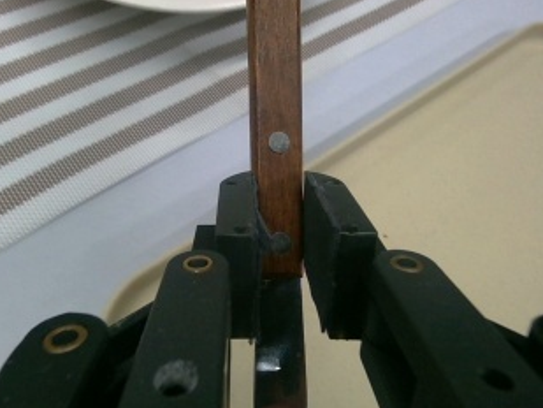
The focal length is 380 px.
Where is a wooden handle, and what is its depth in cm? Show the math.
Location: (275, 139)
Edge pixels: (252, 133), (301, 133)
Size in the image = 301 - 252 = 49 px
True size ≈ 1.3 cm
Distance from the camera = focal length · true size / size in the image = 380 · 1.3 / 49 = 10.1 cm
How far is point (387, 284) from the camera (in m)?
0.067
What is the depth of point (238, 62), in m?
0.229
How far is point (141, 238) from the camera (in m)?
0.178
